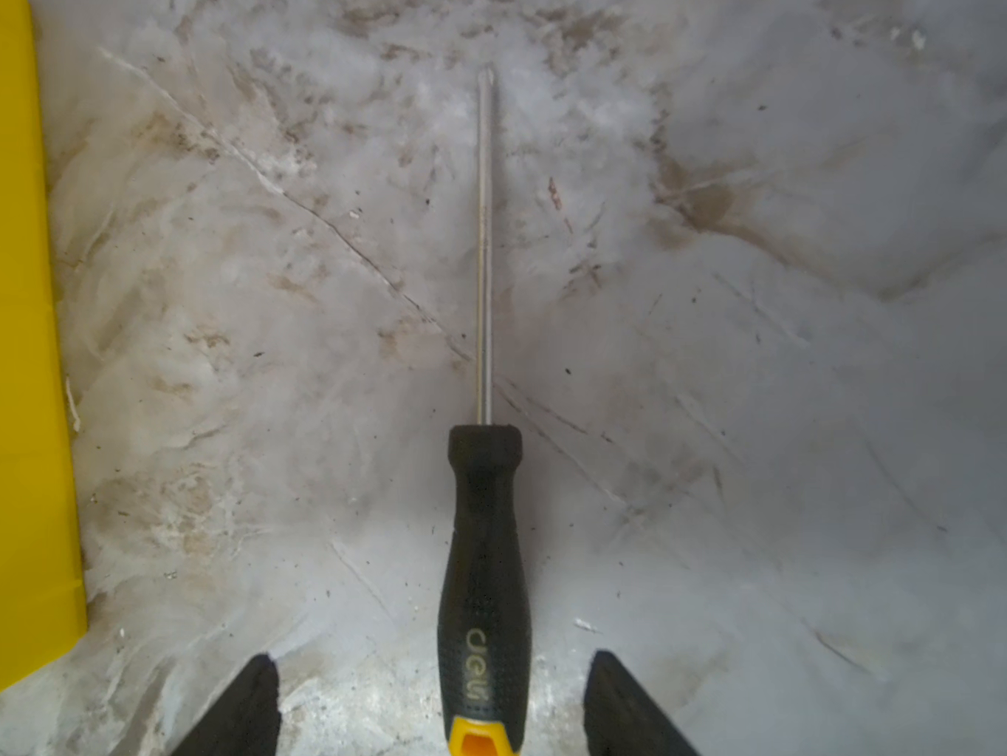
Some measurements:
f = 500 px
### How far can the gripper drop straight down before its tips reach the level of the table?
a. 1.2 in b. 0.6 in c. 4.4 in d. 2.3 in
d

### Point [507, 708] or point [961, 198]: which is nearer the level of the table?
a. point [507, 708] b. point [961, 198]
b

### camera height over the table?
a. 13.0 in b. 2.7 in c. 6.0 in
c

